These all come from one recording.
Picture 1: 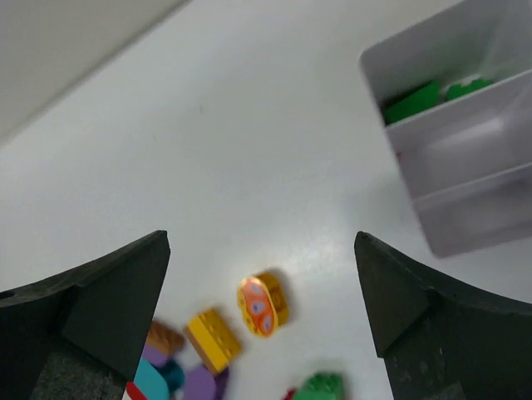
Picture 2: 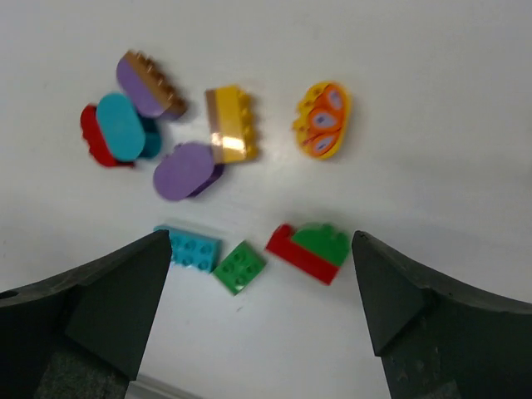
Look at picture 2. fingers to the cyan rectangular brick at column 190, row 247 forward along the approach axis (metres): 0.08
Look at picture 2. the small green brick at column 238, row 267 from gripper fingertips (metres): 0.16
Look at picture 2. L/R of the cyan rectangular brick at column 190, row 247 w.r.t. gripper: left
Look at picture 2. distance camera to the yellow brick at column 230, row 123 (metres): 0.28
